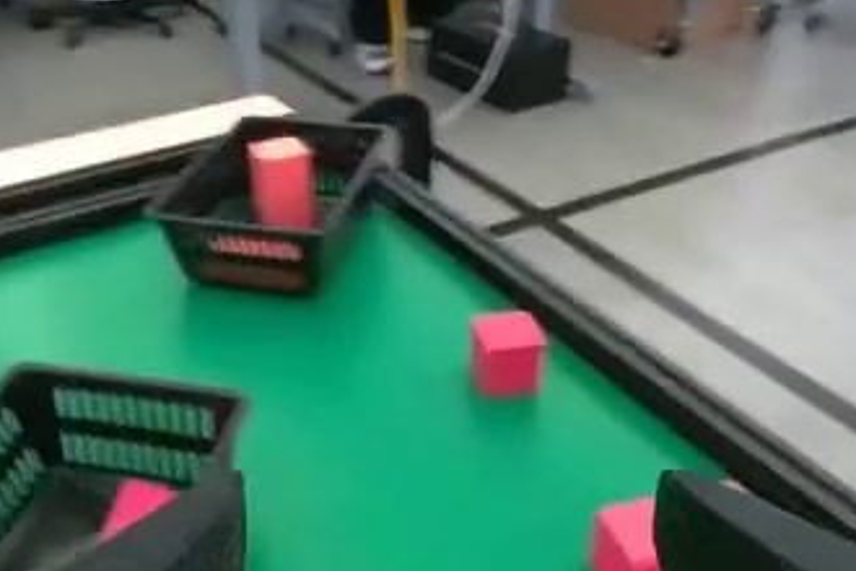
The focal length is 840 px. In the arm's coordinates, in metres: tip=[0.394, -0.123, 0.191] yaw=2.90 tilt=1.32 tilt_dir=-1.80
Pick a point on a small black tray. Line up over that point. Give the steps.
Small black tray: at (237, 253)
Going straight down, the gripper lands: below the picture
Error right in the picture: about -0.096 m
Error up in the picture: about 0.352 m
Picture right, in the arm's axes = (cos(yaw), sin(yaw)) = (cos(2.90), sin(2.90)) = (-0.971, 0.239)
Picture up, in the arm's axes = (-sin(yaw), cos(yaw)) = (-0.239, -0.971)
Move = error right * picture right + error up * picture up = -0.096 * (-0.971, 0.239) + 0.352 * (-0.239, -0.971) = (0.009, -0.365) m
New position = tip + move = (0.394, -0.123) + (0.009, -0.365) = (0.403, -0.488) m
Distance to move = sqrt(0.009^2 + (-0.365)^2) = 0.365 m
Lined up already (within 0.02 m)? 0.365 >= 0.02, so no
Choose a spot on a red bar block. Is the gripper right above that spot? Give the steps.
Red bar block: at (281, 159)
Going straight down, the gripper lands: below the picture
Error right in the picture: about -0.072 m
Error up in the picture: about 0.410 m
Picture right, in the arm's axes = (cos(yaw), sin(yaw)) = (cos(2.90), sin(2.90)) = (-0.971, 0.239)
Picture up, in the arm's axes = (-sin(yaw), cos(yaw)) = (-0.239, -0.971)
Move = error right * picture right + error up * picture up = -0.072 * (-0.971, 0.239) + 0.410 * (-0.239, -0.971) = (-0.028, -0.415) m
New position = tip + move = (0.394, -0.123) + (-0.028, -0.415) = (0.366, -0.538) m
Distance to move = sqrt((-0.028)^2 + (-0.415)^2) = 0.416 m
Lined up (within 0.02 m)? 0.416 >= 0.02, so no
